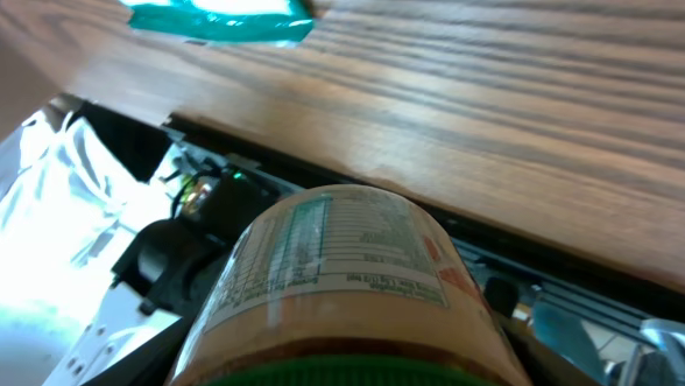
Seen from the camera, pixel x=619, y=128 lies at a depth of 141mm.
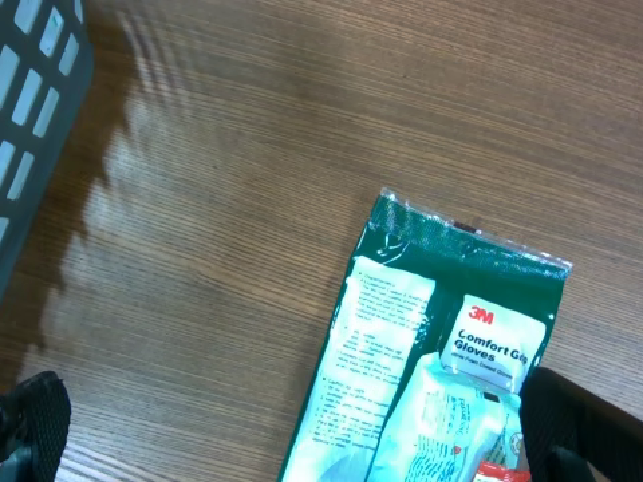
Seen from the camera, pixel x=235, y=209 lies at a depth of 280mm.
